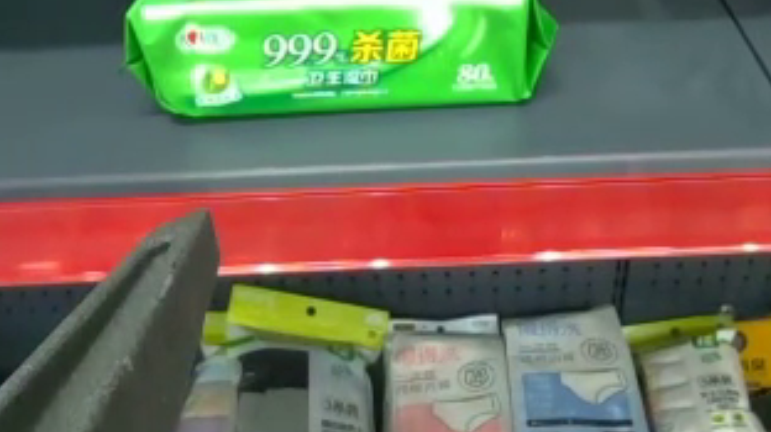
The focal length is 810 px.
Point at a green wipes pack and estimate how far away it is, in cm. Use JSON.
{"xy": [317, 8], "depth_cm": 37.4}
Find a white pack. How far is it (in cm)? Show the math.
Location: (448, 393)
Edges: (386, 418), (510, 418)
Span in the image = 510 − 386 = 124 px
True span ≈ 11.2 cm
Distance from the camera = focal length × true span / span in the image = 810 × 11.2 / 124 = 73.2 cm
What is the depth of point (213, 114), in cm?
40.4
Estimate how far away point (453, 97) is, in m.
0.406
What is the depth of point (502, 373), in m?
0.759
